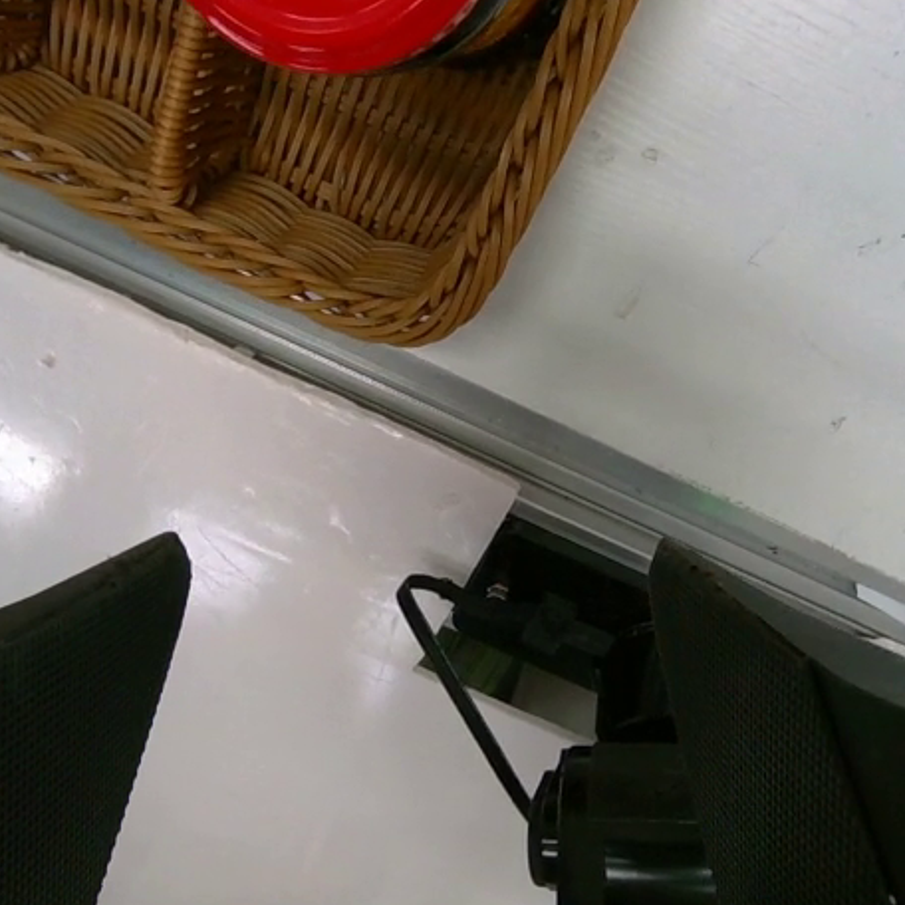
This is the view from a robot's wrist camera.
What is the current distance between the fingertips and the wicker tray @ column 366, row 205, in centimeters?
Roughly 17.4 cm.

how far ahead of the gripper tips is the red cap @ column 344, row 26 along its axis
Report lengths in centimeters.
Roughly 5.3 cm.

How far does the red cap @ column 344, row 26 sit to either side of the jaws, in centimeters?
Left by 1.1 cm.

